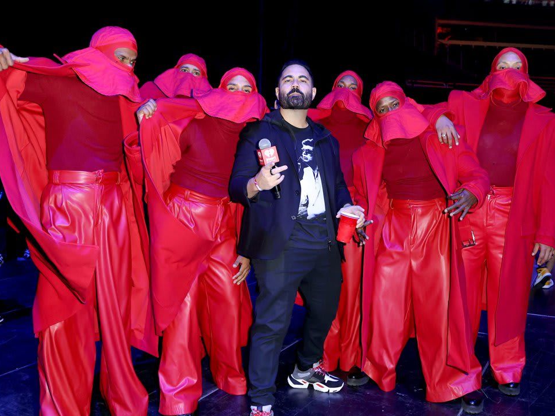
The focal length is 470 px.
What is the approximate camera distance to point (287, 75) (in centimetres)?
251

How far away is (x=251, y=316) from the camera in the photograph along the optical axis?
313 cm

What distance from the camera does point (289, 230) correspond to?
95.6 inches

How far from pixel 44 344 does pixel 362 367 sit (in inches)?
70.9

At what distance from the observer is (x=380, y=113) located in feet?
9.53

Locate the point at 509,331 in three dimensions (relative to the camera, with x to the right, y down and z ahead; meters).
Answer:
(1.40, 0.75, 2.83)

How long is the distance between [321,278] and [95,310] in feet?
4.09

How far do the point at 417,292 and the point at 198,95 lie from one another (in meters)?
1.76

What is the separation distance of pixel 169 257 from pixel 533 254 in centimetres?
218

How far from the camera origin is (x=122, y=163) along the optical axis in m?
2.63

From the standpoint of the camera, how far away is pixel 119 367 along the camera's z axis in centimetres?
242

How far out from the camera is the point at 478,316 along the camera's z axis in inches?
118

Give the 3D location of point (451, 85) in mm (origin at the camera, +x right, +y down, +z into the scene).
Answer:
(6814, -4780, 18326)

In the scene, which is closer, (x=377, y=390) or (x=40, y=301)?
(x=40, y=301)

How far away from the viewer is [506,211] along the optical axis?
2.85m

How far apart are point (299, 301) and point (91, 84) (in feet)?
6.14

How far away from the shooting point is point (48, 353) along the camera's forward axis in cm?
230

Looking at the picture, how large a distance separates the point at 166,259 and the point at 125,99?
90 centimetres

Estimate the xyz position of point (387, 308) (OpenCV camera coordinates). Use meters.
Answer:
(0.66, 0.61, 2.83)

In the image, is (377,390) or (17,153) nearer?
(17,153)

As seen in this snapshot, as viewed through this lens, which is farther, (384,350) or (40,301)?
(384,350)
